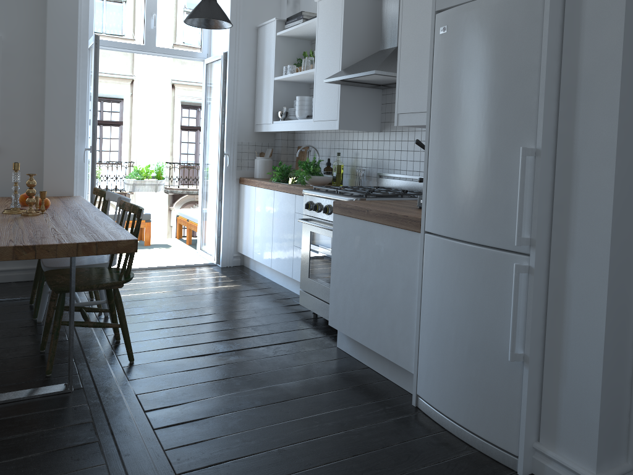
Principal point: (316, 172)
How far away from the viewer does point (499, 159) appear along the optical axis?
209 cm

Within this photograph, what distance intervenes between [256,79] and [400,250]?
317cm

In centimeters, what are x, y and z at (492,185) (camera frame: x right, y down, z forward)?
(69, 5, 212)

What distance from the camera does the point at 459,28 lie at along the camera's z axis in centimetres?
229

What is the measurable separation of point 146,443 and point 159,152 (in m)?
11.5

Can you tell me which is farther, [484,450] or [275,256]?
[275,256]

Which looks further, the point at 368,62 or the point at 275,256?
the point at 275,256

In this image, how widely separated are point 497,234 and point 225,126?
358cm

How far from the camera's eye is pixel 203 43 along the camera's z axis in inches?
220

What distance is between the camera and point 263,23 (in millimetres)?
5195

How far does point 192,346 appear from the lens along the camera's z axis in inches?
125

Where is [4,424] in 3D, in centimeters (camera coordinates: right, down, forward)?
(-127, 102, 221)

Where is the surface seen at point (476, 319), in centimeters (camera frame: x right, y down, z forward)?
(64, 59, 217)

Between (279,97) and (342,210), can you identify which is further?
(279,97)

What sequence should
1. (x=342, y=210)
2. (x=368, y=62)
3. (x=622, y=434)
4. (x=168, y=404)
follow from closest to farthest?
(x=622, y=434), (x=168, y=404), (x=342, y=210), (x=368, y=62)

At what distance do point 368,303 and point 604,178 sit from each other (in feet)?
4.66

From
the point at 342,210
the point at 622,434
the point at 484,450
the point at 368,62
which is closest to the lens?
the point at 622,434

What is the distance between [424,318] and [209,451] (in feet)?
3.48

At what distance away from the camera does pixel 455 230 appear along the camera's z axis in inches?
90.0

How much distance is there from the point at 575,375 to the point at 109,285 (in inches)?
85.6

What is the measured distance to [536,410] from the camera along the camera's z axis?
2017 millimetres

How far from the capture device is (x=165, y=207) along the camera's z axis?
13.3 m

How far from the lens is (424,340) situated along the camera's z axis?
2.47 m
